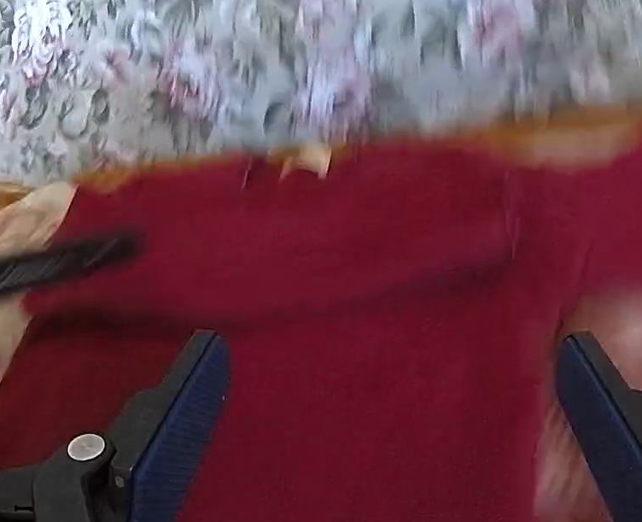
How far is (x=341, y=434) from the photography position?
0.796ft

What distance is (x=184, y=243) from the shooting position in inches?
15.93

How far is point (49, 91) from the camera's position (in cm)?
57.8

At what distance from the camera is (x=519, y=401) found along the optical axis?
0.717 ft

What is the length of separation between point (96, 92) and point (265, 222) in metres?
0.315

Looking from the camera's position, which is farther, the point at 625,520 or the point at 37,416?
the point at 37,416

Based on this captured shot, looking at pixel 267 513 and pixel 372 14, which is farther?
pixel 372 14

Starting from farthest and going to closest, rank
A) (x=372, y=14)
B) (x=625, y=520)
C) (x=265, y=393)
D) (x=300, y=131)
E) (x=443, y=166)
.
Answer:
(x=300, y=131)
(x=372, y=14)
(x=443, y=166)
(x=265, y=393)
(x=625, y=520)

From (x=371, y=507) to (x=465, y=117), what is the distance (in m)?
0.361

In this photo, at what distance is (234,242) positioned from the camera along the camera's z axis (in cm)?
39.3

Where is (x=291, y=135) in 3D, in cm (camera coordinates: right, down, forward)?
(-3.0, -12.3, 51.2)

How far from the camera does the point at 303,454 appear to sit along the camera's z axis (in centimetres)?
24.0

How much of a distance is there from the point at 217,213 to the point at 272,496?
10.28 inches

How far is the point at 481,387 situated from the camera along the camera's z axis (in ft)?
0.766

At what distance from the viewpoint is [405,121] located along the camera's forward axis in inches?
18.73

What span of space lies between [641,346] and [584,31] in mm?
299

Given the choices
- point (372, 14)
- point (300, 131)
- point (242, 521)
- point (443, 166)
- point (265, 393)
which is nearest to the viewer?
point (242, 521)

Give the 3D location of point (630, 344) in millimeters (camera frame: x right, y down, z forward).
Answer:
(151, 46, 227)

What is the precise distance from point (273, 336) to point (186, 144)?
321 millimetres

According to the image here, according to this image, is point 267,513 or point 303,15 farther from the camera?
point 303,15

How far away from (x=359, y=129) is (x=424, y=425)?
328mm

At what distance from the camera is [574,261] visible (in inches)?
10.26

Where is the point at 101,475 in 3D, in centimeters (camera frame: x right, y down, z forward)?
(-3.6, 3.5, 7.4)
